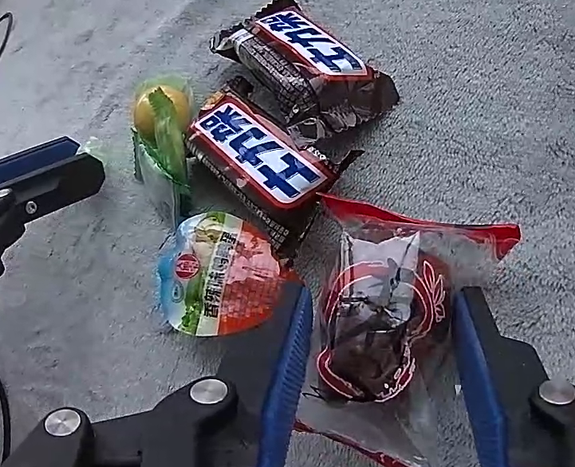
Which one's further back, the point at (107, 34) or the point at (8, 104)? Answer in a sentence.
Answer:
Comparing the point at (107, 34) with the point at (8, 104), the object at greater depth is the point at (8, 104).
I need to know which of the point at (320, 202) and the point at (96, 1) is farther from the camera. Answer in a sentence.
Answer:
Between the point at (320, 202) and the point at (96, 1), the one lying at greater depth is the point at (96, 1).
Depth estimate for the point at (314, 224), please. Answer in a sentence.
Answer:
The point at (314, 224) lies at roughly 15.3 cm from the camera.
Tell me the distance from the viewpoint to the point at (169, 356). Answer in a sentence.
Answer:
The distance from the camera to the point at (169, 356) is 17.3 cm.
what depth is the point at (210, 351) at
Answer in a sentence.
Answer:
The estimated depth of the point at (210, 351) from the camera is 16.5 cm.
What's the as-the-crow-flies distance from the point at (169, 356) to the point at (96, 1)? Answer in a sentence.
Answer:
The 3D distance between the point at (169, 356) and the point at (96, 1) comes to 25.4 cm.
